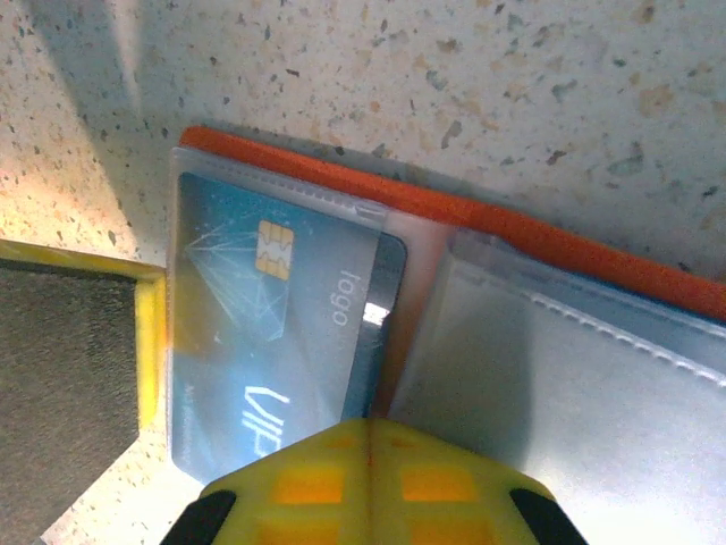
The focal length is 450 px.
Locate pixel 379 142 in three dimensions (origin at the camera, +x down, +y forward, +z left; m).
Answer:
(-0.025, 0.082, -0.003)

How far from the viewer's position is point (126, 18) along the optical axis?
0.104 m

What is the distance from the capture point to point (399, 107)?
7.9 cm

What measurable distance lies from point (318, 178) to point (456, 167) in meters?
0.027

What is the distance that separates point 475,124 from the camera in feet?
0.241

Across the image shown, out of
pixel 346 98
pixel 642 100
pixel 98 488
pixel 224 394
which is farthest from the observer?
pixel 98 488

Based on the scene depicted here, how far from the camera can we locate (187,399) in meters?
0.116

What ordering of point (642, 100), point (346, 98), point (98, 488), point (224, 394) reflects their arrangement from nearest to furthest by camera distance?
point (642, 100) < point (346, 98) < point (224, 394) < point (98, 488)

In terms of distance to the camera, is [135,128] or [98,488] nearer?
[135,128]

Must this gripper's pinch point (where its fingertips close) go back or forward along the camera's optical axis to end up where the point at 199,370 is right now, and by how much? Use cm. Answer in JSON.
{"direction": "forward", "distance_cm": 1.8}

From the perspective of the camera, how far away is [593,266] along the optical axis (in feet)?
0.227

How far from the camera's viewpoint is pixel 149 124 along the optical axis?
0.110 m

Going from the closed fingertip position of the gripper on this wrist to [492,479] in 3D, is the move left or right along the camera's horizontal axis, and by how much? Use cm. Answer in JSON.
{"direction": "right", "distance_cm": 1.8}

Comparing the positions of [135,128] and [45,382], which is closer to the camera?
[45,382]

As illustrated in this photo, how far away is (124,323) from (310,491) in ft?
0.154

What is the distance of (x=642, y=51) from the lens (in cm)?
6.1

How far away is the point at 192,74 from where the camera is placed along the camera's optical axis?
0.325ft

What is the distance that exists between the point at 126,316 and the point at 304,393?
3.9 cm

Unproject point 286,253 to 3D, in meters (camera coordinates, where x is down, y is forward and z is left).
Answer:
(-0.005, 0.089, 0.016)

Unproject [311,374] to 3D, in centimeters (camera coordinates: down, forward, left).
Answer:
(2.1, 9.5, 1.1)

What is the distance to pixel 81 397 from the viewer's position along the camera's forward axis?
7.9cm

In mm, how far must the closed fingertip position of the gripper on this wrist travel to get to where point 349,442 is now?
16

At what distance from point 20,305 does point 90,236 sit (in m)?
0.078

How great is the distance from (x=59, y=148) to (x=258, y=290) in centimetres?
8.6

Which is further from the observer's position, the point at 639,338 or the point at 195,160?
the point at 195,160

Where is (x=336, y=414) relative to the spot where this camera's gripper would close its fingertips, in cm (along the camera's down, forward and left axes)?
(-0.5, 0.2, 0.7)

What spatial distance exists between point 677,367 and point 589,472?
0.024 metres
